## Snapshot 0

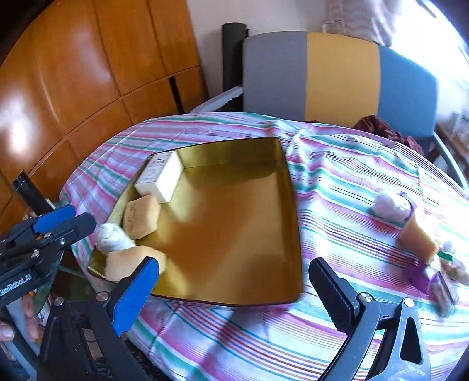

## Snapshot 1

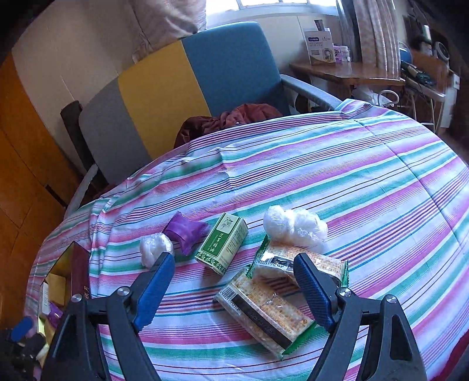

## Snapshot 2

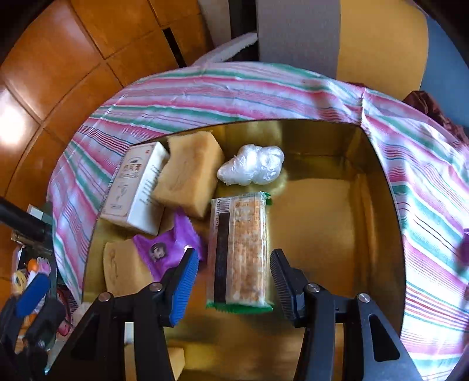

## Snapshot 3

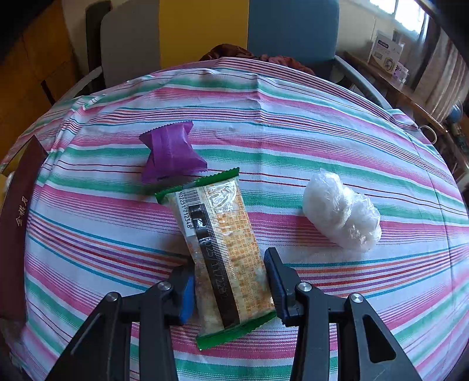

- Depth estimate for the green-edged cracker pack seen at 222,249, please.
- 9.9 centimeters.
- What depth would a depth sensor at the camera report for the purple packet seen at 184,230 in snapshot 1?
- 23.6 centimeters.
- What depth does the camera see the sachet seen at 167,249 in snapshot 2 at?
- 13.7 centimeters.
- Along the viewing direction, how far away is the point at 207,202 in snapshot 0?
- 29.8 centimeters.
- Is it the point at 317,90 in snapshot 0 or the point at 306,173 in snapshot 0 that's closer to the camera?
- The point at 306,173 in snapshot 0.
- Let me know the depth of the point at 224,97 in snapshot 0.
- 80.9 centimeters.
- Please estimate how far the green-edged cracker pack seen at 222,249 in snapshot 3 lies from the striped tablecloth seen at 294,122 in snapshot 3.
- 17.4 centimeters.
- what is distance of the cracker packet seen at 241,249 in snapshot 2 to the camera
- 13.8 centimeters.
